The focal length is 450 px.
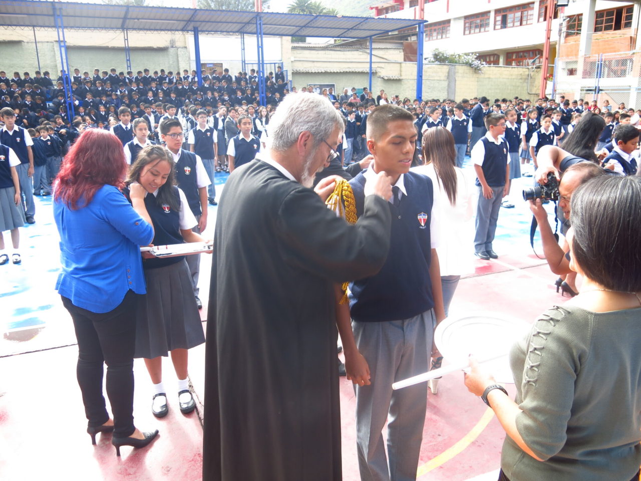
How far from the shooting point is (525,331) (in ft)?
3.89

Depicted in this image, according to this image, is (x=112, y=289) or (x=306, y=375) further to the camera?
(x=112, y=289)

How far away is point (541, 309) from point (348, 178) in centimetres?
258

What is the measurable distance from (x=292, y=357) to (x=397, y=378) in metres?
0.80

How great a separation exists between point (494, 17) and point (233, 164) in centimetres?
3642

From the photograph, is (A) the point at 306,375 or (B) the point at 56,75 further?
(B) the point at 56,75

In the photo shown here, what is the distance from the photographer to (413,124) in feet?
6.99

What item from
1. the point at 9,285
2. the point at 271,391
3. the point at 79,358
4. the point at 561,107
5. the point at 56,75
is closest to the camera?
the point at 271,391

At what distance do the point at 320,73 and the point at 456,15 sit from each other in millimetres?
19168

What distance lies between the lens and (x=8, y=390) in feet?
10.5

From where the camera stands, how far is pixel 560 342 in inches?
40.2

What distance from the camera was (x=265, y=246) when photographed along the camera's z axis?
4.68 feet

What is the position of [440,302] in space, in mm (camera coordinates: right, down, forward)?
(603, 310, 2258)

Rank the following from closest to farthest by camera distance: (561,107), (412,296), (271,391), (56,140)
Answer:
(271,391)
(412,296)
(56,140)
(561,107)

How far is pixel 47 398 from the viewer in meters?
3.13

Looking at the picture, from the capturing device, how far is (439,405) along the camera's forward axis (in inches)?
120

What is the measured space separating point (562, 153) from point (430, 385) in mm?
1979

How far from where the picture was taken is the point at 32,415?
2.94 m

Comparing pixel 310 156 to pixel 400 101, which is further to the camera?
pixel 400 101

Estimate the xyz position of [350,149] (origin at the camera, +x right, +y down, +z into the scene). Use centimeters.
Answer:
(91, -275, 1356)

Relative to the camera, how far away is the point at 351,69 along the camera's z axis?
27734mm

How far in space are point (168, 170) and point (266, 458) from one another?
1.85 metres

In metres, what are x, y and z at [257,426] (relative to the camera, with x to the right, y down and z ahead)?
(-0.21, 0.63, 1.53)
